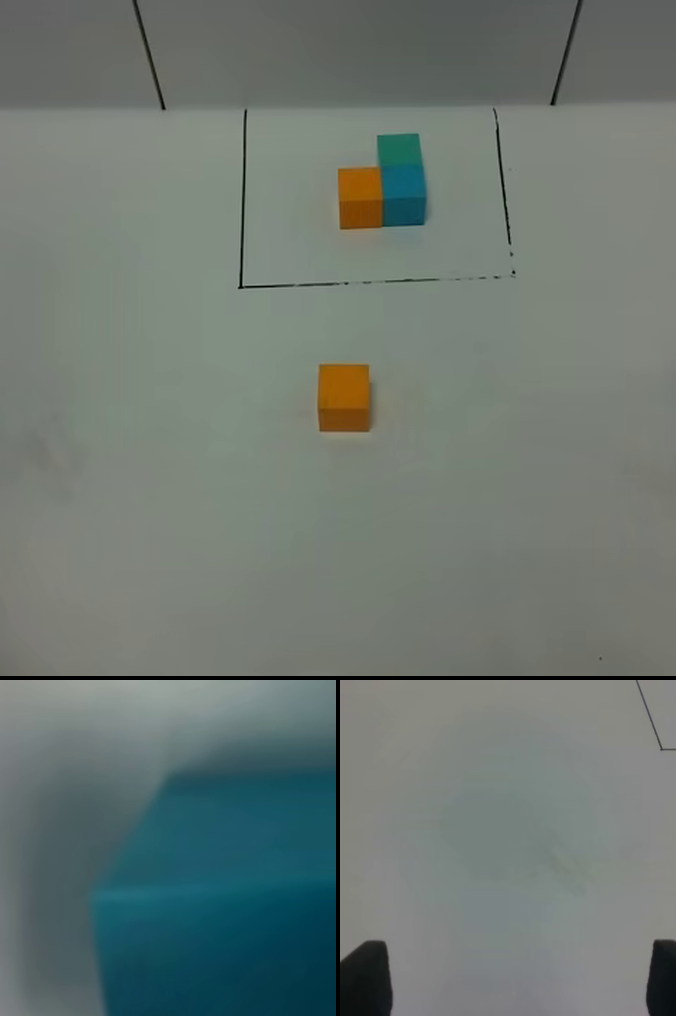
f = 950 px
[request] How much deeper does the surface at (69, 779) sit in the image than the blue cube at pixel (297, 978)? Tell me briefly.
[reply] Looks like 4.1cm.
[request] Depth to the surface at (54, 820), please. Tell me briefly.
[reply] About 14.5cm.
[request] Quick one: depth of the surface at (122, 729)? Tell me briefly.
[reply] The surface at (122, 729) sits about 13.9cm away.
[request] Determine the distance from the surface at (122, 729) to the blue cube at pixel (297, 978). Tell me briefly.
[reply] Roughly 5.2cm in a straight line.
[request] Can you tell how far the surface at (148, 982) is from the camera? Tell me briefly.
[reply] It's 10.4cm away.
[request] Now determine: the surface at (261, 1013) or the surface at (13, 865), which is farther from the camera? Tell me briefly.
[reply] Probably the surface at (13, 865).
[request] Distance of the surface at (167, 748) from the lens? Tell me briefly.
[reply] 13.8cm, roughly.
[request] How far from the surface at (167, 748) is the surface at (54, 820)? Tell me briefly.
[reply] It's about 2.0cm.
